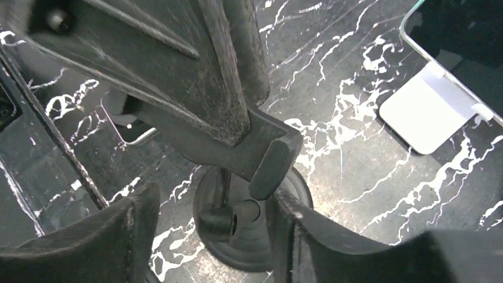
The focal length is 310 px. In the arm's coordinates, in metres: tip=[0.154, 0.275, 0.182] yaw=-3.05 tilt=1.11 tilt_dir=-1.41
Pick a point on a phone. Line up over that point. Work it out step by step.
Phone: at (464, 23)
Where the gripper would land: (238, 206)
Gap right in the image ≈ 0.186 m
Gap up in the image ≈ 0.132 m
Image right, in the arm's axes = (cos(yaw), sin(yaw)) = (cos(-3.05), sin(-3.05)) = (-0.996, -0.091)
Image up, in the arm's axes = (-sin(yaw), cos(yaw)) = (0.091, -0.996)
Move = gap right * image right + gap up * image up = 0.186 * (-0.996, -0.091) + 0.132 * (0.091, -0.996) = (-0.173, -0.148) m
Target = tip + move = (0.154, 0.275) + (-0.173, -0.148) = (-0.019, 0.127) m
Distance to move = sqrt((-0.173)^2 + (-0.148)^2) = 0.228 m
Already lined up (within 0.02 m)? 0.228 >= 0.02, so no
